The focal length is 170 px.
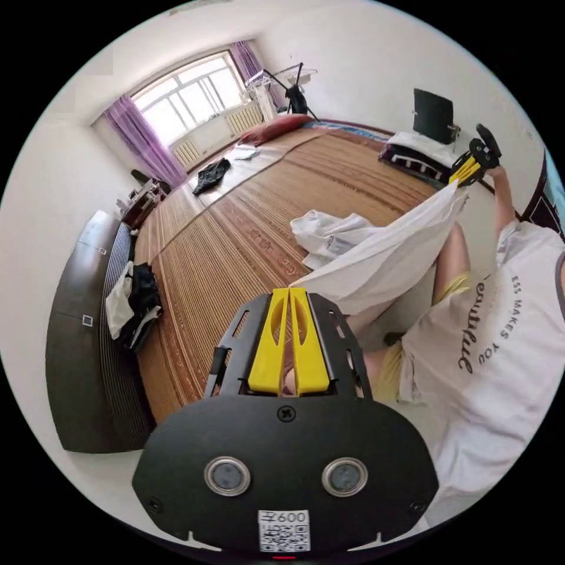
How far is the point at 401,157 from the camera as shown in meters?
0.58

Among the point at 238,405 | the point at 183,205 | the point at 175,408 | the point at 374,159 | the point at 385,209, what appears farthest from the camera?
the point at 183,205

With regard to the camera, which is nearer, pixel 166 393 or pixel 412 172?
pixel 166 393

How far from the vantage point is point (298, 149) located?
0.93 m

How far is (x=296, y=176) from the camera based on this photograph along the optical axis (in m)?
0.80

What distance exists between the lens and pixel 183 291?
0.66m

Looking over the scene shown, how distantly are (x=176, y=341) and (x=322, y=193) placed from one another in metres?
0.90

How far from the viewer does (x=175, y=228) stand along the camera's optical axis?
0.92m

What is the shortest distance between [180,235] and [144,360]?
2.379 feet

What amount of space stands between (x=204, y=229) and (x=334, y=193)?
27.09 inches

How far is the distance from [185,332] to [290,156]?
3.862ft

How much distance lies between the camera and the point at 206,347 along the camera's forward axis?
519 millimetres

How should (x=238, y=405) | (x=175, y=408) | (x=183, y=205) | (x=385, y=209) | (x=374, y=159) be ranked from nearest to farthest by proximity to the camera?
(x=238, y=405)
(x=175, y=408)
(x=385, y=209)
(x=374, y=159)
(x=183, y=205)

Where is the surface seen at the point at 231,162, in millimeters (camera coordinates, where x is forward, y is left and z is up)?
(1198, 486, 1119)

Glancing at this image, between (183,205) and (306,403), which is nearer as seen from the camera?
(306,403)

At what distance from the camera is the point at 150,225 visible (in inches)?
45.01

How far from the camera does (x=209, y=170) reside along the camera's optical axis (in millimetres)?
1210

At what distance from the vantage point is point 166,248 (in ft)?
2.80

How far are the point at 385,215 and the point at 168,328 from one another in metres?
1.02

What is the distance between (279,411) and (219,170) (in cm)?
162.3

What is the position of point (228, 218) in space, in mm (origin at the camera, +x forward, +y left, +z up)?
(790, 293, 358)

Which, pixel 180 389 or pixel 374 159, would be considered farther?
pixel 374 159

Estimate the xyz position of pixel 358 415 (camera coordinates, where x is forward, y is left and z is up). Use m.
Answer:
(0.044, -0.025, -0.044)
